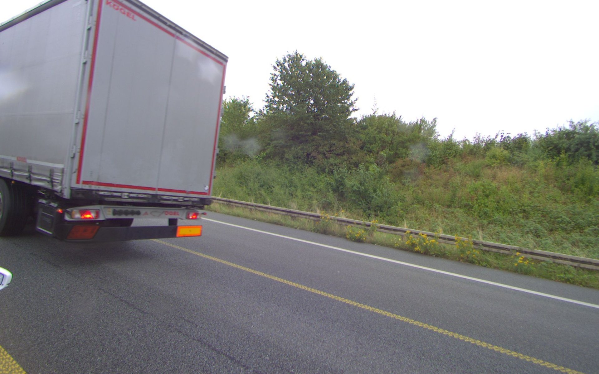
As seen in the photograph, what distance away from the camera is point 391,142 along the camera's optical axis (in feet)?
76.6

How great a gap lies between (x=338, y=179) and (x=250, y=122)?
42.4ft

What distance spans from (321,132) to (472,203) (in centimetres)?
1154

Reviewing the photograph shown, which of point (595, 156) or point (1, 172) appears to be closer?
point (1, 172)

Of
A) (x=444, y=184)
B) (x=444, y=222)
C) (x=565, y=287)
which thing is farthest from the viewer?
(x=444, y=184)

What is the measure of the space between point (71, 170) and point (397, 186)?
16.9 m

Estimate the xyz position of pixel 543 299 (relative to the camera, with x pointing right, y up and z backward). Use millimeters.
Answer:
(5169, -2134, -6567)

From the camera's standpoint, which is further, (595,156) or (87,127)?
(595,156)

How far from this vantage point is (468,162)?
19113mm

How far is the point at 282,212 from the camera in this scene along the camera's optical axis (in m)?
15.1

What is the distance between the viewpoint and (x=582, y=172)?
49.8ft

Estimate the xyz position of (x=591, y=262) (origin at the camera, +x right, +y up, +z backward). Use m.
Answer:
(8.70, -1.92, -9.20)

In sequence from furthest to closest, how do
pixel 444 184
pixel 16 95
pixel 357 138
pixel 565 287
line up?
pixel 357 138
pixel 444 184
pixel 565 287
pixel 16 95

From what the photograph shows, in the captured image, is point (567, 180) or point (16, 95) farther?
point (567, 180)

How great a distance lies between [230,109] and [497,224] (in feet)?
43.7

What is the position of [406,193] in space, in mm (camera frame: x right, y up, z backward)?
(5926, 119, -17268)

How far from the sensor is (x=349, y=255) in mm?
8691

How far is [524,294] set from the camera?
22.2 feet

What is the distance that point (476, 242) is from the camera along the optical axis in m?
10.7

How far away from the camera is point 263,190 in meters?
18.3

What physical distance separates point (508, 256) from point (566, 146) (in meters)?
11.0

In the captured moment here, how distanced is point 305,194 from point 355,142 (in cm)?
575

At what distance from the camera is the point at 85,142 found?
4.03 m
